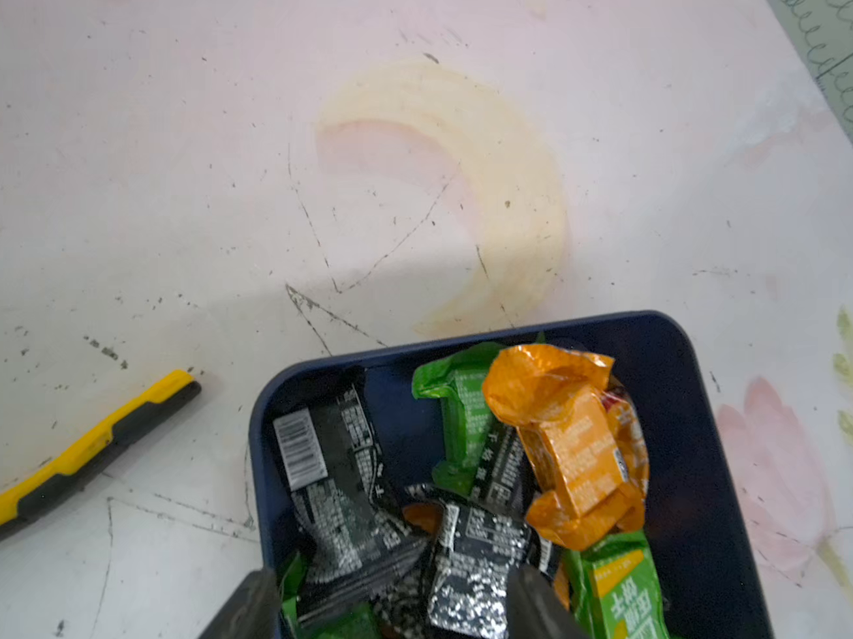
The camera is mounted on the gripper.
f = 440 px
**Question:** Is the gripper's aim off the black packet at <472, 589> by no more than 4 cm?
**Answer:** Nope

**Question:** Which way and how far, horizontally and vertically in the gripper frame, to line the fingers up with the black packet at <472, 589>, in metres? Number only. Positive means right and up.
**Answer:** (0.029, -0.058)

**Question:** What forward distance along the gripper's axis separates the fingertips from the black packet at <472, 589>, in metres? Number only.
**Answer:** 0.043

